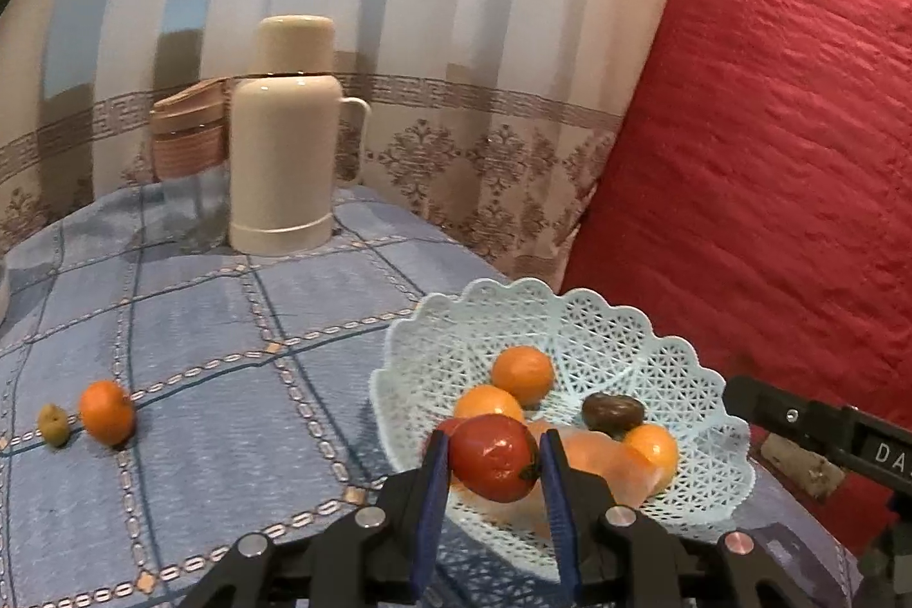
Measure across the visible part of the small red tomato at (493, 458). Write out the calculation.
Real span: about 2.7 cm
Endpoints: (493, 413), (493, 500)
Span in the image = 500 - 413 = 87 px
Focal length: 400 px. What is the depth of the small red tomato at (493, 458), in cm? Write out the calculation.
Depth = focal length * real span / span in the image = 400 * 2.7 / 87 = 12.4 cm
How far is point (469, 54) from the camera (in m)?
0.60
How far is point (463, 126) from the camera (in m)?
0.70
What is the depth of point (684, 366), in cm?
25.7
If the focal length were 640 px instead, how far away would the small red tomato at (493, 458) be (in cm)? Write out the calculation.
Depth = focal length * real span / span in the image = 640 * 2.7 / 87 = 19.9 cm
